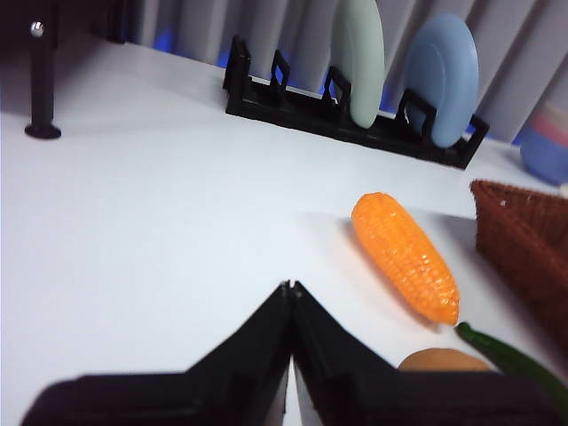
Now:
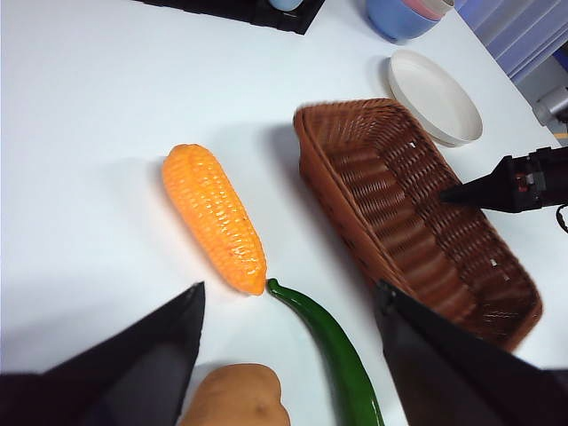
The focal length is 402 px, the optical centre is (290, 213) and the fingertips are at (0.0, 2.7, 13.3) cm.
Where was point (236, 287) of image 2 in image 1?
[425, 312]
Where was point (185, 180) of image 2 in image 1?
[373, 212]
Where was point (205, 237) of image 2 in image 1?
[392, 259]
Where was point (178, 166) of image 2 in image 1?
[367, 203]
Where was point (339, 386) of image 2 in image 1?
out of view
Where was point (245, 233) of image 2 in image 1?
[433, 256]
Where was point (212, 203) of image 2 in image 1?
[400, 227]
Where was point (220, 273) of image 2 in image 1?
[407, 299]
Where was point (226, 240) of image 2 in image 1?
[415, 258]
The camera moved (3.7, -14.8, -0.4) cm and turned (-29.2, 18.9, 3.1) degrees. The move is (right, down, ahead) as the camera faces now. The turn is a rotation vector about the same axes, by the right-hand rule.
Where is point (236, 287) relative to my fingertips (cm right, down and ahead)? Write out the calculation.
Match in image 1: (425, 312)
Lens distortion: small
Without the rotation = (425, 312) rotated by (29.2, -18.9, -3.1) degrees = (285, 97)
Shift in y = 97 - 287 = -190 px
Pixels from centre = 97 - 213 = -116 px
Depth = (focal length * move down - pixels from centre * move ahead) / shift = (402 * (-14.8) - (-116) * (-0.4)) / (-190) = (-5949.6 - 46.4) / (-190) = -5996 / (-190) = 31.6 cm
Right of the camera = (x - centre x) * depth / focal length = (236 - 290) * 31.6 / 402 = -4.2 cm
Down from the camera = (y - centre y) * depth / focal length = (287 - 213) * 31.6 / 402 = 5.8 cm
From the fingertips = (right, down, depth) - fingertips = (-4.2, 5.8, 31.6) - (0.0, 2.7, 13.3) = (-4.2, 3.1, 18.3) cm
Between the fingers? no
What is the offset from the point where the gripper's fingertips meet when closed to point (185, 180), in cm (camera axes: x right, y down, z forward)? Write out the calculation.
Match in image 1: (373, 212)
Lens distortion: small
Without the rotation = (373, 212) rotated by (29.2, -18.9, -3.1) degrees = (232, -15)
Shift in y = -15 - 180 = -195 px
Pixels from centre = -15 - 213 = -228 px
Depth = (focal length * move down - pixels from centre * move ahead) / shift = (402 * (-14.8) - (-228) * (-0.4)) / (-195) = (-5949.6 - 91.2) / (-195) = -6040.8 / (-195) = 31.0 cm
Right of the camera = (x - centre x) * depth / focal length = (185 - 290) * 31.0 / 402 = -8.1 cm
Down from the camera = (y - centre y) * depth / focal length = (180 - 213) * 31.0 / 402 = -2.5 cm
From the fingertips = (right, down, depth) - fingertips = (-8.1, -2.5, 31.0) - (0.0, 2.7, 13.3) = (-8.1, -5.2, 17.7) cm
Between the fingers? no
